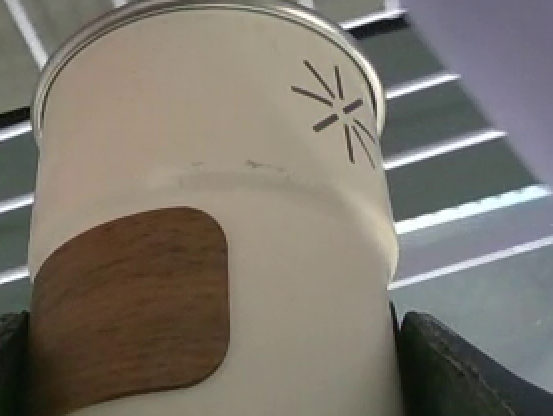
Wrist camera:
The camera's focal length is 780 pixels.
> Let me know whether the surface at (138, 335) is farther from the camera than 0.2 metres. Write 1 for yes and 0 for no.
0
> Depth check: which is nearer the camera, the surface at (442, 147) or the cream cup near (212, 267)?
cream cup near (212, 267)
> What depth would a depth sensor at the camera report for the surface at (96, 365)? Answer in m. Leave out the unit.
0.113
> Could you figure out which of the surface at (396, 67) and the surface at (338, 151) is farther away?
surface at (396, 67)
